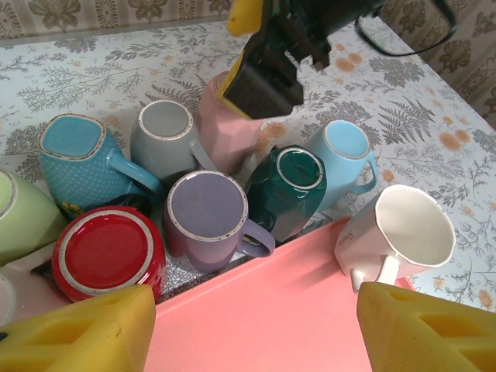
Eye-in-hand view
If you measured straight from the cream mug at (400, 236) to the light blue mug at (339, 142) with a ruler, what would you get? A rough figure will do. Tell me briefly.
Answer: Approximately 0.12 m.
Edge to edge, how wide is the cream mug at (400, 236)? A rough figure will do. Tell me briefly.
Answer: Looks like 0.08 m.
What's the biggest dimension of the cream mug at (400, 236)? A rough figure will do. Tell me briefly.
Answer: around 0.12 m
